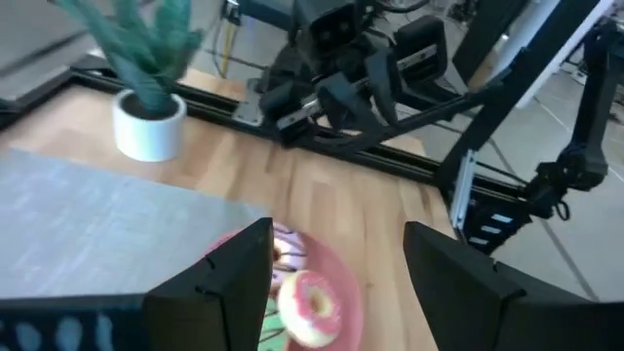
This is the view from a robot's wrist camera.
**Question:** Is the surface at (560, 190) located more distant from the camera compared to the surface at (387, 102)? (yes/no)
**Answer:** yes

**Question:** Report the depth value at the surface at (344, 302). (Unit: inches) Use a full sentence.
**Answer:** In camera coordinates, the surface at (344, 302) has a depth of 15.6 inches.

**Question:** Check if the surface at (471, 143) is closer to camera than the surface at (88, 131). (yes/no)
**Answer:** no

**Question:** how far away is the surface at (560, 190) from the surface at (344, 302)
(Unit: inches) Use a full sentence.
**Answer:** The surface at (344, 302) and the surface at (560, 190) sit about 20.4 inches from each other.

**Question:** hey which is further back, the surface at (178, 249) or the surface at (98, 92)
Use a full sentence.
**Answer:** Of the surface at (178, 249) and the surface at (98, 92), the more remote from the camera is the surface at (98, 92).

